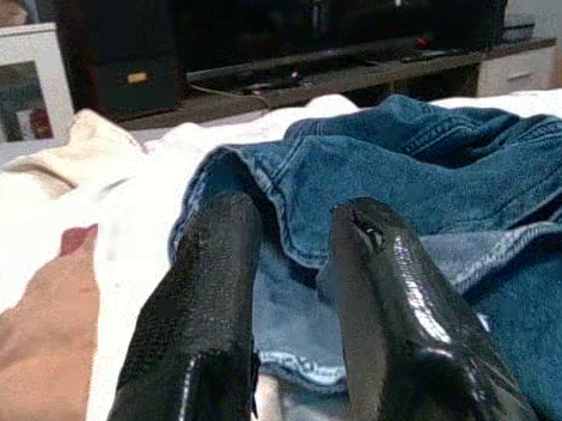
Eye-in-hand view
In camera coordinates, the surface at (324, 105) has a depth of 72.3 centimeters.
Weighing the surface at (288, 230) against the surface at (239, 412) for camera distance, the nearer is the surface at (239, 412).
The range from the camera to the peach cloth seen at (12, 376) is 19.4 centimeters.
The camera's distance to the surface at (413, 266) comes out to 7.4 centimeters.
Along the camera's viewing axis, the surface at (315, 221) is 22.9 centimeters out.
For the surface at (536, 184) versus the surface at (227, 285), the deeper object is the surface at (536, 184).
